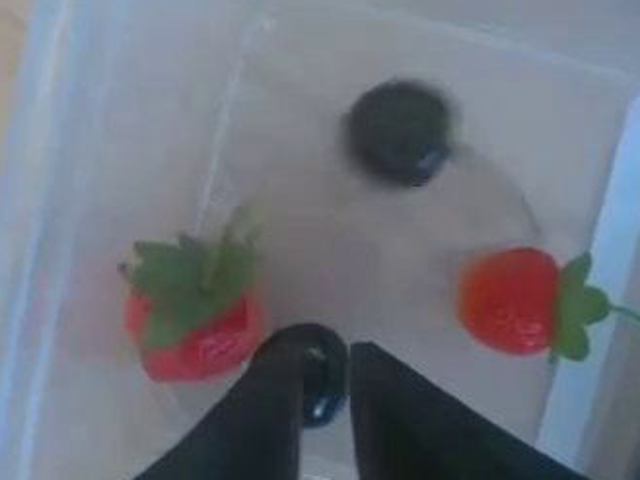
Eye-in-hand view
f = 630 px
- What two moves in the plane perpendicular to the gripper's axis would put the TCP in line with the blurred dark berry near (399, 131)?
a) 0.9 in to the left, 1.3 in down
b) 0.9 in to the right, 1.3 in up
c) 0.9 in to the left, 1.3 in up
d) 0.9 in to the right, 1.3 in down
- b)
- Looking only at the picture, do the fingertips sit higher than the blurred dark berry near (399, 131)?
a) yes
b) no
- b)
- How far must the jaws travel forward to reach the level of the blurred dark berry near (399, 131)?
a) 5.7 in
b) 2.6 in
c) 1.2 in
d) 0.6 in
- b)
